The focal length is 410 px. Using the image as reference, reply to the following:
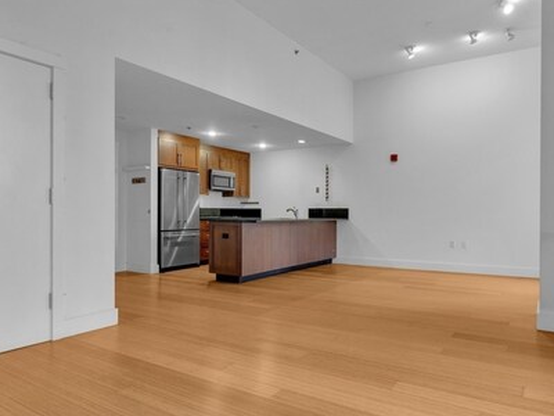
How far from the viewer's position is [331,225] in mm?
7537

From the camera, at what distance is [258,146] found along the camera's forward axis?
26.0ft

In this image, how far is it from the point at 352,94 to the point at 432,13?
265 cm

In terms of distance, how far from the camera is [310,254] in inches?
272

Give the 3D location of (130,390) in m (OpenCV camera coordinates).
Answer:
(-0.72, 0.90, 1.99)

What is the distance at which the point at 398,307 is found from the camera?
3907 millimetres

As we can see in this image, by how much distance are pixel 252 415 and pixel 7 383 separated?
134cm

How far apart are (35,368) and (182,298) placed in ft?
6.69

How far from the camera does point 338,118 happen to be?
6.99m

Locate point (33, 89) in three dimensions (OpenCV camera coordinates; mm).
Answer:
(-1622, -786, 2799)

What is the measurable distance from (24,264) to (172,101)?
8.31 feet

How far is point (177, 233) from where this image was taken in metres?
6.75

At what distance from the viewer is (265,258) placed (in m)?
5.86

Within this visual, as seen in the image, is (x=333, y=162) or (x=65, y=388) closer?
(x=65, y=388)

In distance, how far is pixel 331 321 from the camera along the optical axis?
3.38 meters

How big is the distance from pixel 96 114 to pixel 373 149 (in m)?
5.13

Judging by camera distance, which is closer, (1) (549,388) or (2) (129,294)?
(1) (549,388)

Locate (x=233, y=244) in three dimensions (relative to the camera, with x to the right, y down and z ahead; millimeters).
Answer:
(-583, 504, 5478)

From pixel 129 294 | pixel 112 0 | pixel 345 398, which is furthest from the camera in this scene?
pixel 129 294

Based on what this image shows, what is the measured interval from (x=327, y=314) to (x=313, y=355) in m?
1.14

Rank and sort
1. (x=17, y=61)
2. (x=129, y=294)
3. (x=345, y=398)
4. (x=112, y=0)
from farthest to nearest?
1. (x=129, y=294)
2. (x=112, y=0)
3. (x=17, y=61)
4. (x=345, y=398)

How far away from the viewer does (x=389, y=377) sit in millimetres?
2140

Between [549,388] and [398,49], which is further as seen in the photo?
[398,49]
